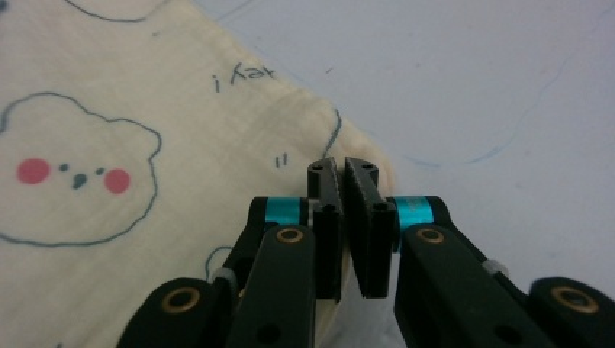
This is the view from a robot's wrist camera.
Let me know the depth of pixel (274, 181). approximately 101 millimeters
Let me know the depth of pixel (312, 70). approximately 139 millimeters
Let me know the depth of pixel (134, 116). approximately 114 millimeters
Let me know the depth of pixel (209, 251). approximately 92 millimeters
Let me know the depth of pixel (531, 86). approximately 137 millimeters
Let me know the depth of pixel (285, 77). approximately 131 millimeters
